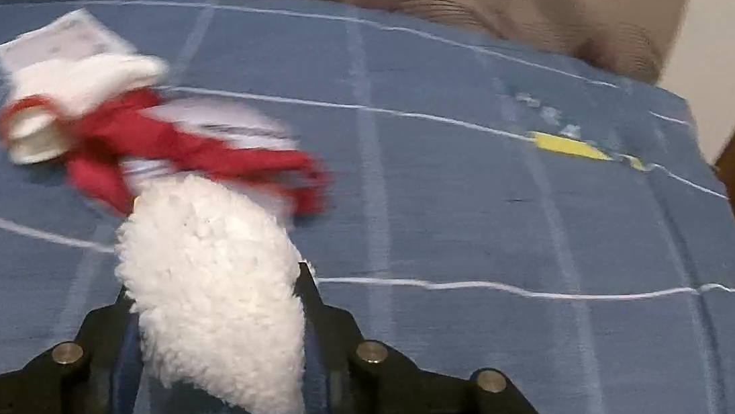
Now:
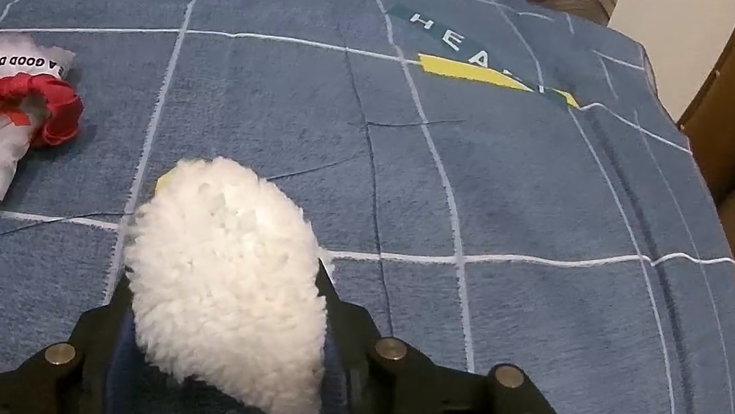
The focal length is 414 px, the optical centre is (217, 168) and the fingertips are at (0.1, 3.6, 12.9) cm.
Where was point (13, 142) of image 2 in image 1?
[275, 209]
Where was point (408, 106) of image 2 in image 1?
[531, 178]
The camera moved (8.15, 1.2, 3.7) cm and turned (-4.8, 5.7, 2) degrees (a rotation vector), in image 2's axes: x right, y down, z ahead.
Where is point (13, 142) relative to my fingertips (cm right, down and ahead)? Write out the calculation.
In image 1: (275, 209)
Lens distortion: too large to triangulate
Estimated depth ≈ 13.7 cm
Right of the camera ≈ -7.4 cm
Down from the camera ≈ -0.9 cm
Offset = (right, down, depth) - fingertips = (-7.4, -0.9, 13.7) - (0.1, 3.6, 12.9) = (-7.5, -4.5, 0.8) cm
Between the fingers? no
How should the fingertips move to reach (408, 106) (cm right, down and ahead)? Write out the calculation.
In image 1: (531, 178)
Lens distortion: too large to triangulate
Estimated depth ≈ 18.3 cm
Right of the camera ≈ 9.2 cm
Down from the camera ≈ -3.0 cm
Offset = (right, down, depth) - fingertips = (9.2, -3.0, 18.3) - (0.1, 3.6, 12.9) = (9.1, -6.6, 5.4) cm
Between the fingers? no
